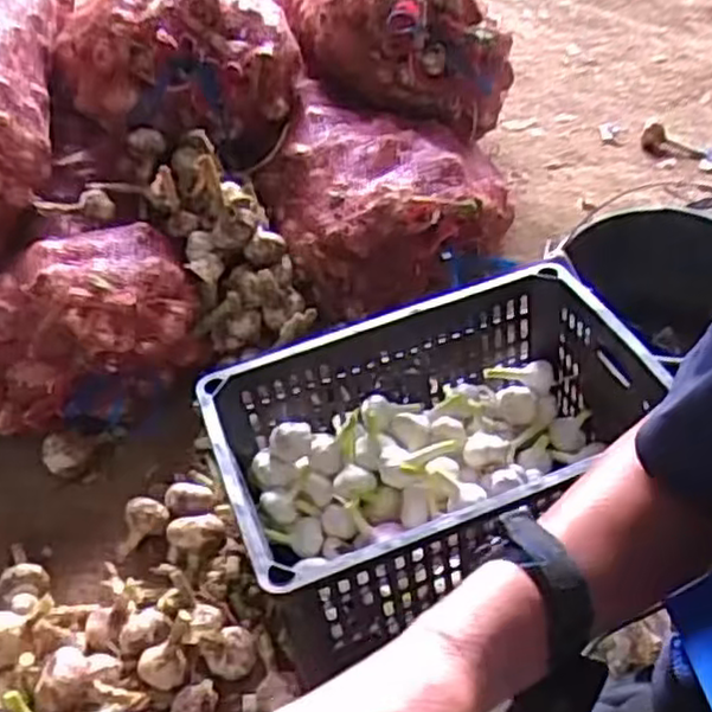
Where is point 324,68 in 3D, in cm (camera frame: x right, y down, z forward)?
(-4.9, -46.3, 137.5)

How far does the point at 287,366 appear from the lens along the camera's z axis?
0.920 metres

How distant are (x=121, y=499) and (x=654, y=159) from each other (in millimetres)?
1146

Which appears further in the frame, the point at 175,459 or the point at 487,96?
the point at 487,96

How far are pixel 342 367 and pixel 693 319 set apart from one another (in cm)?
48.3

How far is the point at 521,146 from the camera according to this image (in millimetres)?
1615

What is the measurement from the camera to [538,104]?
173.5 centimetres

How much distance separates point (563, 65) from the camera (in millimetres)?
1864

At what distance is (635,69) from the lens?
1838mm

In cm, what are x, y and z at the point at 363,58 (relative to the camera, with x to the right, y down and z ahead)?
(1.4, -46.8, 134.0)

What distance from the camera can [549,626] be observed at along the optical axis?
0.345 meters

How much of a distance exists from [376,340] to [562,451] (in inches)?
10.45

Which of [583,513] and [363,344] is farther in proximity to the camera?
[363,344]

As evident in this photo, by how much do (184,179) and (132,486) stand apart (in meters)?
0.454

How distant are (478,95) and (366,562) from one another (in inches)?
36.87

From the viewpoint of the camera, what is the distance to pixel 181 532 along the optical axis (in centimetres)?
93.8

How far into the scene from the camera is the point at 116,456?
1.103 metres

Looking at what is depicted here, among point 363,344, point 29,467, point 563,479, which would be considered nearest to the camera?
point 563,479

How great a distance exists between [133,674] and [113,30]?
0.853 meters

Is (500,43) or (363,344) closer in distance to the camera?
(363,344)

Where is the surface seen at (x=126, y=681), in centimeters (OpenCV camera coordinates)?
(-23.7, 33.8, 84.5)

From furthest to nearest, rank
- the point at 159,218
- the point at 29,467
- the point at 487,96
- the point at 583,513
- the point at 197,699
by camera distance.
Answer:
the point at 487,96, the point at 159,218, the point at 29,467, the point at 197,699, the point at 583,513

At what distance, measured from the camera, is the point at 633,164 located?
153.5 cm
